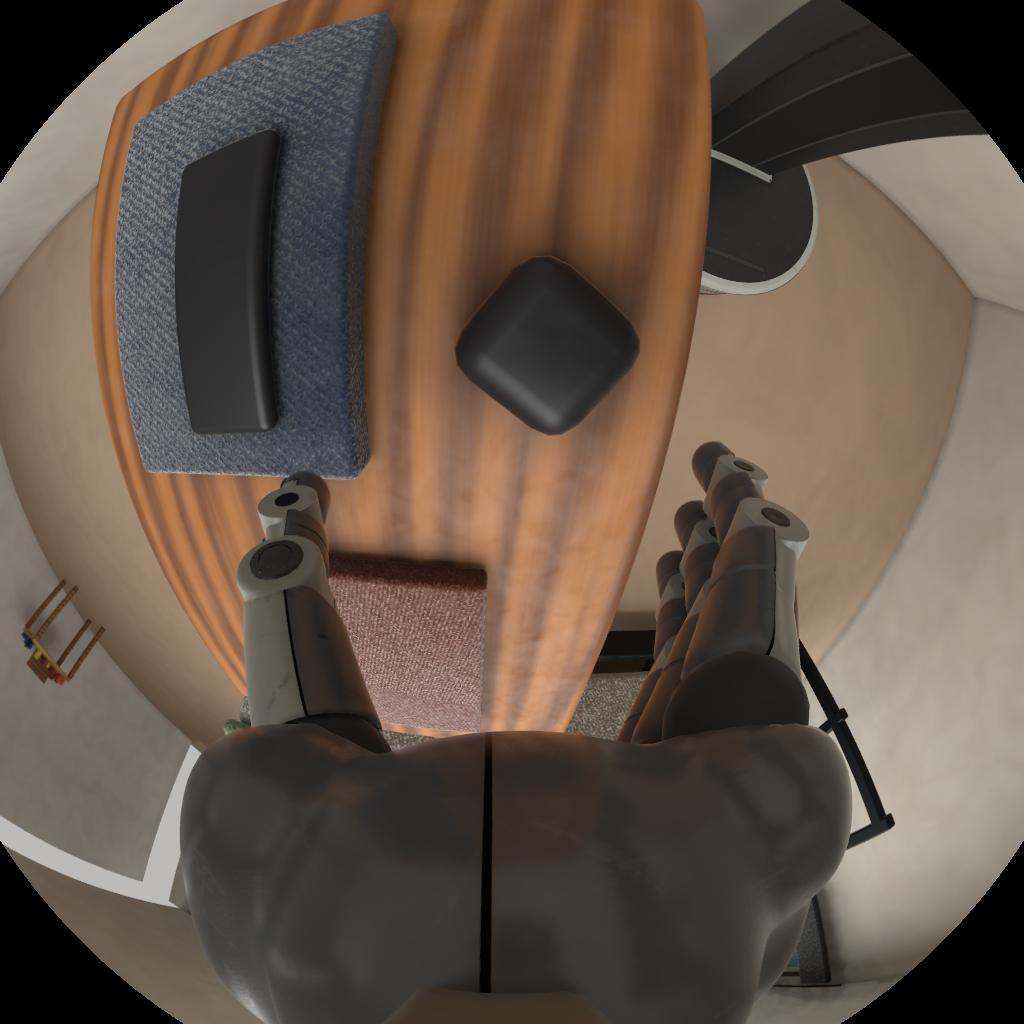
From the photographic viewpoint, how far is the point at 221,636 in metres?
0.386

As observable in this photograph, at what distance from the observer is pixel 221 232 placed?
0.390 ft

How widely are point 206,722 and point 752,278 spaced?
543.7cm

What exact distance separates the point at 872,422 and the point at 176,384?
6.452 feet

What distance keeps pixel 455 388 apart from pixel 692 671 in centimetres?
21.8

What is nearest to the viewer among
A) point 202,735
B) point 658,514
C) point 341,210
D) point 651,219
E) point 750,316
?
point 341,210

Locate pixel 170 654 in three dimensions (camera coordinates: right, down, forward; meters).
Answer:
(-2.798, 1.167, 1.908)

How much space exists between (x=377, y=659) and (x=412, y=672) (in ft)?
0.128

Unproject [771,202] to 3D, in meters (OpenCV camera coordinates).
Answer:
(0.593, -0.707, 0.468)

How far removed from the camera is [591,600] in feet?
1.083

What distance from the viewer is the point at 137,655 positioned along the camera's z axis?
2064mm

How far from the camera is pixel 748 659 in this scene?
4.4cm

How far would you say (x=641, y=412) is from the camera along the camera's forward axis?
0.237m

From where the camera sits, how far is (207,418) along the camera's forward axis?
179 millimetres

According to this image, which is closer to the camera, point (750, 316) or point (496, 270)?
point (496, 270)

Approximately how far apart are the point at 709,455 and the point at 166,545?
0.530m

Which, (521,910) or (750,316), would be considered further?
(750,316)

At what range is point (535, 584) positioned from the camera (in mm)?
318

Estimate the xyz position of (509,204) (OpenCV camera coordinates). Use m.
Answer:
(-0.002, -0.185, 0.166)

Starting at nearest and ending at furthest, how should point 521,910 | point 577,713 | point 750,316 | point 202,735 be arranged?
point 521,910 < point 750,316 < point 577,713 < point 202,735

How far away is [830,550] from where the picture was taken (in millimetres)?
1328

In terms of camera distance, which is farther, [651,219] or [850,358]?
[850,358]

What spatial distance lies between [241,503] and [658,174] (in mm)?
418
